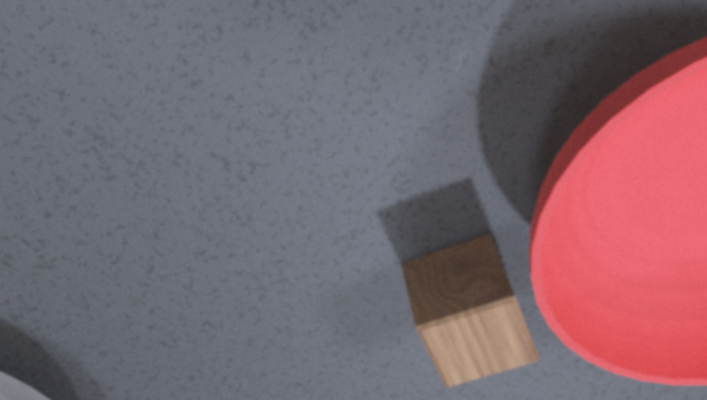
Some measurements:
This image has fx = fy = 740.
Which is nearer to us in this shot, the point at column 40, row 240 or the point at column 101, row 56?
point at column 101, row 56
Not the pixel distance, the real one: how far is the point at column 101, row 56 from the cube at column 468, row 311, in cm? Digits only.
15.2
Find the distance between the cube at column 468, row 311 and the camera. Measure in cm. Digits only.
26.8
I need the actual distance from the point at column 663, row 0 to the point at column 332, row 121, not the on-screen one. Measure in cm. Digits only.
11.1
